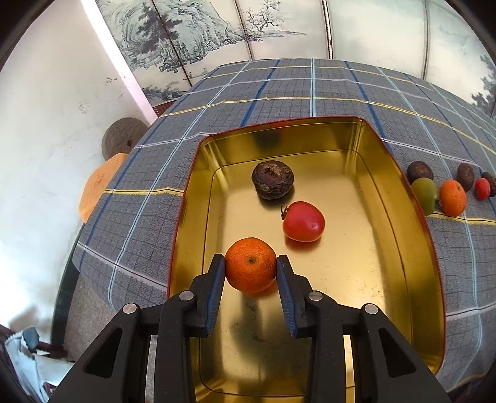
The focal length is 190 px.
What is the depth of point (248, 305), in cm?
13.7
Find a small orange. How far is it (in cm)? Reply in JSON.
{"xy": [250, 269], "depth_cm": 11.0}
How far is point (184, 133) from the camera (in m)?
0.296
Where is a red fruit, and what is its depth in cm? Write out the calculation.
Pixel: (304, 221)
Edges: (303, 201), (303, 242)
Size in pixels = 242 - 201 = 41 px
True size ≈ 3.2 cm
Distance = focal length · true size / size in pixels = 190 · 3.2 / 41 = 14.8 cm
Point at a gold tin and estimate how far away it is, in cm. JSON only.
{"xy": [356, 266], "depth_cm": 13.2}
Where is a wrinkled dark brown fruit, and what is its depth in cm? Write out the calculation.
Pixel: (273, 179)
Edges: (266, 161), (280, 198)
Size in pixels = √((280 - 266)² + (198 - 161)²) = 40 px
True size ≈ 3.7 cm
Distance = focal length · true size / size in pixels = 190 · 3.7 / 40 = 17.6 cm
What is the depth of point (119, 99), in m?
1.099
